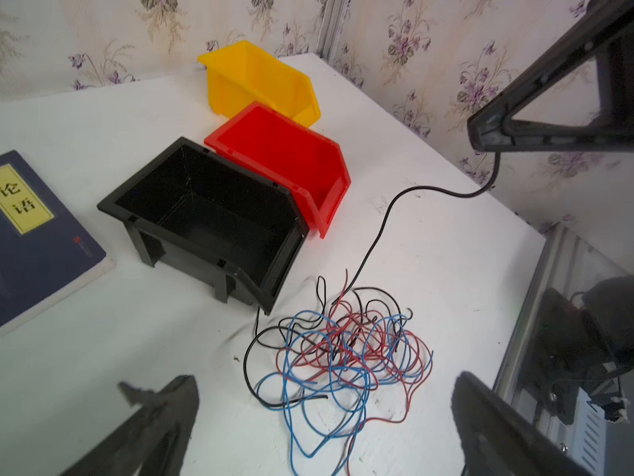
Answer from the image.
If this photo were flipped top-to-bottom, on which side of centre would the dark blue book be: right or left?
Answer:
Left.
Because of the dark blue book, which side of the frame is the safe lane, left or right?
Answer:
Right.
